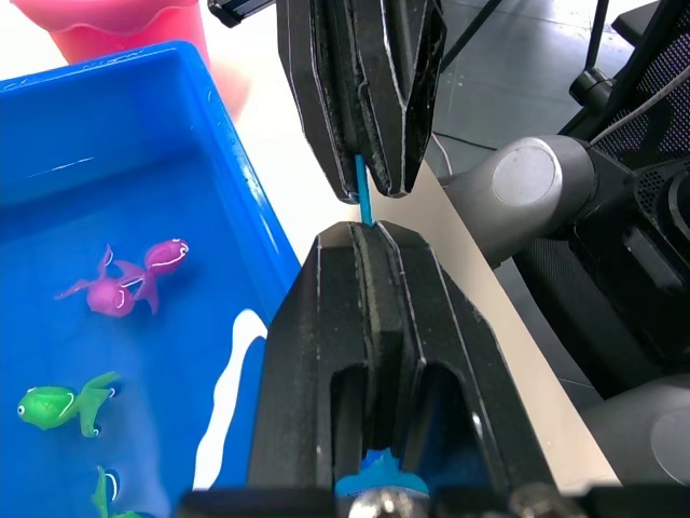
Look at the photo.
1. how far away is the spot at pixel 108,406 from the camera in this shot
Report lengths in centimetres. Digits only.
19.7
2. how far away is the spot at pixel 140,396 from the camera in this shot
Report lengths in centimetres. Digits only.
19.9
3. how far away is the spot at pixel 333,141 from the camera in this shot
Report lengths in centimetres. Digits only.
9.5
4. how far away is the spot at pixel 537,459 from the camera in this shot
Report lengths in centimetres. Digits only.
5.7
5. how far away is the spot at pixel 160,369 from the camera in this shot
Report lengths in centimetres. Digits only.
20.5
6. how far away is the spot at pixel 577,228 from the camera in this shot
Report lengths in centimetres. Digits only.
40.3
